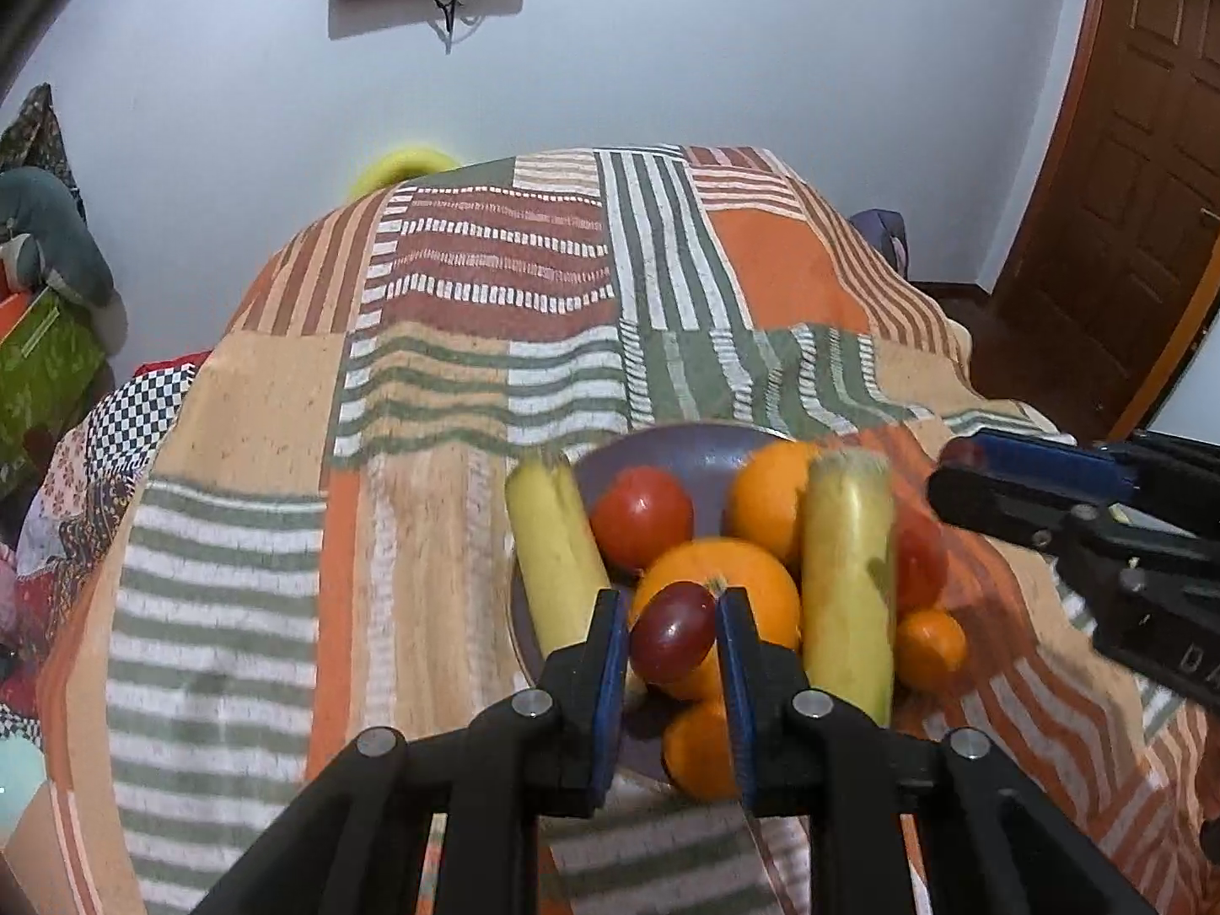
Operator: Which of the dark purple plate at x=705, y=456 or the banana at x=850, y=502 is the shorter distance from the camera?
Robot: the banana
Operator: What's the grasp width for the small red tomato at x=672, y=638 in centimetres?
Robot: 1.9 centimeters
Operator: What size is the small red tomato at x=672, y=638 along its longest edge in centimetres?
Robot: 2.8 centimeters
Operator: Tell me the distance from the viewpoint to the small red tomato at x=672, y=638. Measure in centimetres.
Robot: 11.9 centimeters
